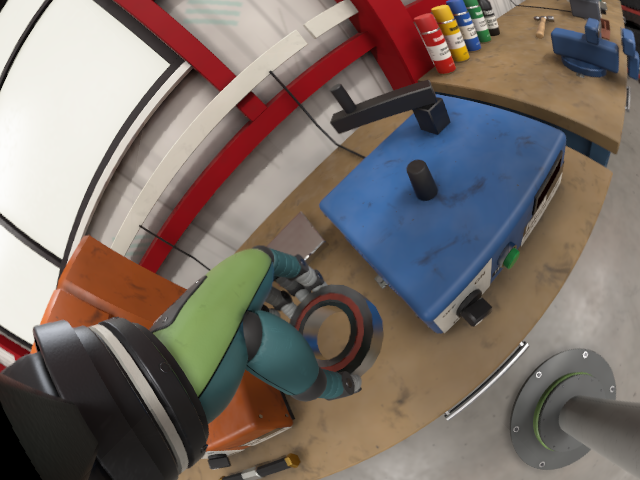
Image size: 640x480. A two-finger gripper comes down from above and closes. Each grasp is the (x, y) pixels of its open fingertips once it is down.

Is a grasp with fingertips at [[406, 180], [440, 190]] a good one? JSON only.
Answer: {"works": true}

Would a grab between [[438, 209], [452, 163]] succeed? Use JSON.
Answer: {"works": false, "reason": "misses"}

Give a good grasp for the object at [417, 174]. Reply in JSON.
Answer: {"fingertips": [[416, 207], [429, 163]]}

